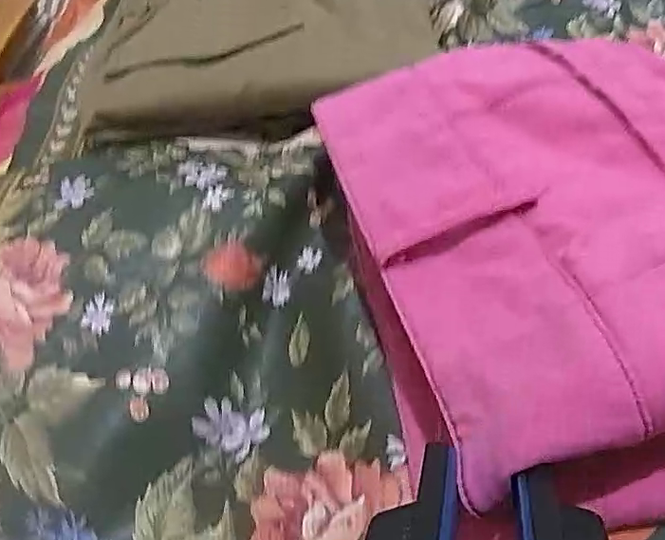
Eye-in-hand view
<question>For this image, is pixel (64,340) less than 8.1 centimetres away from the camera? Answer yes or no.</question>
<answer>no</answer>
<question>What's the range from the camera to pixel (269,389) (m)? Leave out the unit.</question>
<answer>0.208</answer>
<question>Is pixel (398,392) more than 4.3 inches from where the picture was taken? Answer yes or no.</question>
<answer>yes</answer>
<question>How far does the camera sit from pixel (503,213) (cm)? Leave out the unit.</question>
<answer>16.0</answer>
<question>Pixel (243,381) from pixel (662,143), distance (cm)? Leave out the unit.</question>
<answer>17.0</answer>
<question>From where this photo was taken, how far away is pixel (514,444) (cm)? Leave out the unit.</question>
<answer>10.7</answer>
